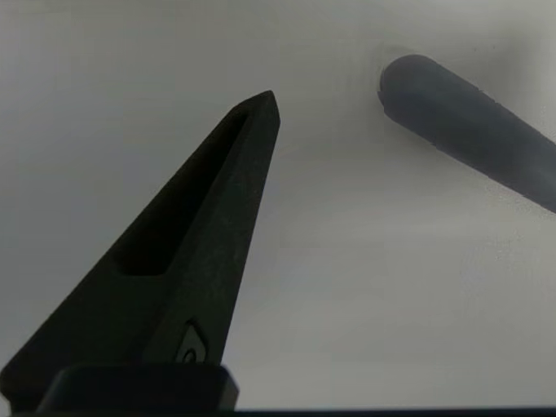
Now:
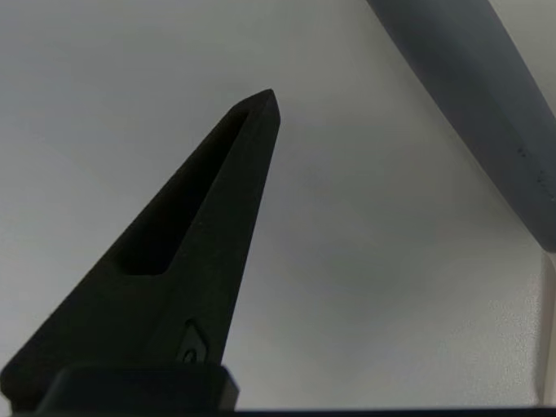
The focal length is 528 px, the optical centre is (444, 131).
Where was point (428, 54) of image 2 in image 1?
[452, 137]
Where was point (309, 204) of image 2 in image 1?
[411, 267]
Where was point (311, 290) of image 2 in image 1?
[438, 325]
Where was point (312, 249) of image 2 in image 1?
[426, 297]
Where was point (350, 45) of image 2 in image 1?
[392, 149]
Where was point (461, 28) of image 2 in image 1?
[467, 113]
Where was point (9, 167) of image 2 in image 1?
hidden
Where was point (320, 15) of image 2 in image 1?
[363, 138]
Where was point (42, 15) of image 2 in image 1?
hidden
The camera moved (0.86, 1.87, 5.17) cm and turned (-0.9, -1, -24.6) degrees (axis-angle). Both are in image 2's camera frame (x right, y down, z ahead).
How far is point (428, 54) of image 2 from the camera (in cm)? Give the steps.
Match in image 1: (452, 137)
Lens distortion: small
Corrected for the turn = (452, 137) rotated by (0.9, 1, 24.6) degrees = (459, 134)
Shift in y = 134 - 54 = 80 px
Pixels from centre = 134 - 131 = 3 px
Depth = (focal length × move down - pixels from centre × move ahead) / shift = (528 × 1.87 - 3 × 5.17) / 80 = (987.36 - 15.51) / 80 = 971.85 / 80 = 12.1 cm
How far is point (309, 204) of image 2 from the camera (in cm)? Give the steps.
Match in image 1: (411, 267)
Lens distortion: small
Corrected for the turn = (411, 267) rotated by (0.9, 1, 24.6) degrees = (369, 234)
Shift in x = 369 - 309 = 60 px
Pixels from centre = 369 - 444 = -75 px
Depth = (focal length × move right - pixels from centre × move ahead) / shift = (528 × 0.86 - (-75) × 5.17) / 60 = (454.08 - (-387.75)) / 60 = 841.83 / 60 = 14.0 cm
